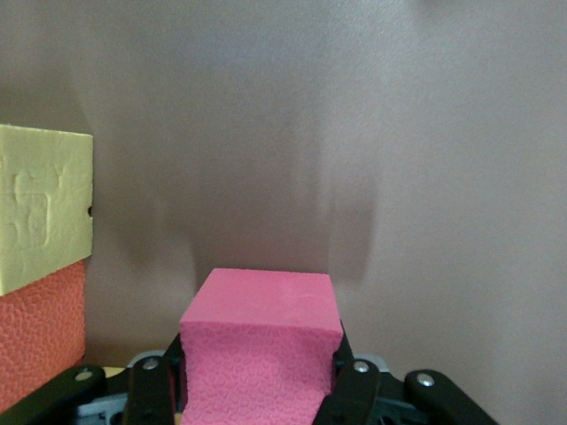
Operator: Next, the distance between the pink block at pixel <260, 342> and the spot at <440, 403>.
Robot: 6.0 centimetres
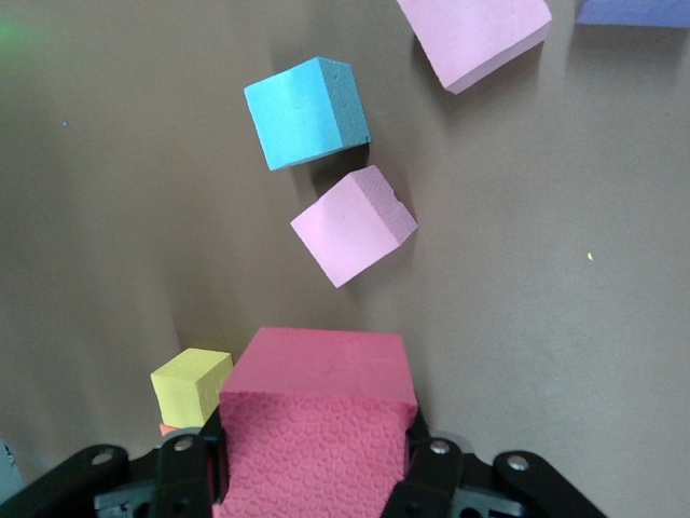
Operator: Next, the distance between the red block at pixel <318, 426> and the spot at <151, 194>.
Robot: 37.6 centimetres
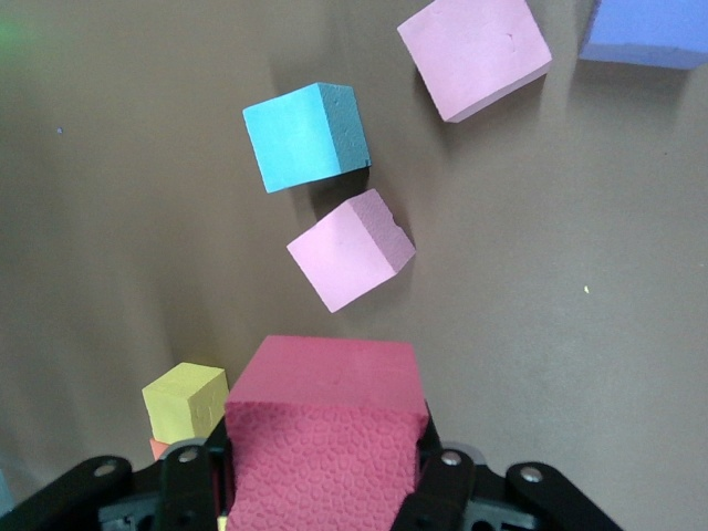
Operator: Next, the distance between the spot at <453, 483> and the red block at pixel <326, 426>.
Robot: 4.0 centimetres
